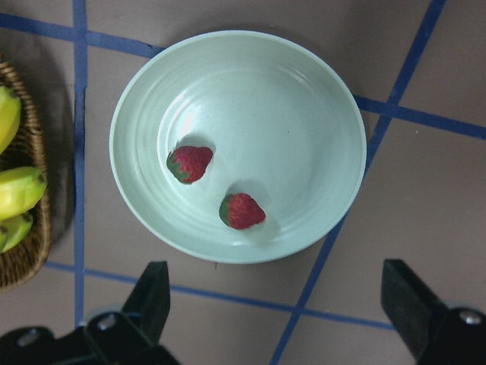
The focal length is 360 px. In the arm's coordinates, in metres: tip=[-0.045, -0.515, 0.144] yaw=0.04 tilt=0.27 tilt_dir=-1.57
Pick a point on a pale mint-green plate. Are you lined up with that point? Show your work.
Pale mint-green plate: at (248, 95)
Going straight down, the gripper lands at: (268, 145)
Error right in the picture ≈ -0.015 m
Error up in the picture ≈ 0.042 m
Picture right, in the arm's axes = (cos(yaw), sin(yaw)) = (cos(0.04), sin(0.04)) = (0.999, 0.040)
Picture up, in the arm's axes = (-sin(yaw), cos(yaw)) = (-0.040, 0.999)
Move = error right × picture right + error up × picture up = -0.015 × (0.999, 0.040) + 0.042 × (-0.040, 0.999) = (-0.017, 0.041) m
Goal = tip + move = (-0.045, -0.515) + (-0.017, 0.041) = (-0.062, -0.474) m
Distance to move = √((-0.017)² + 0.041²) = 0.044 m
Lined up (within 0.02 m)? 0.044 ≥ 0.02, so no
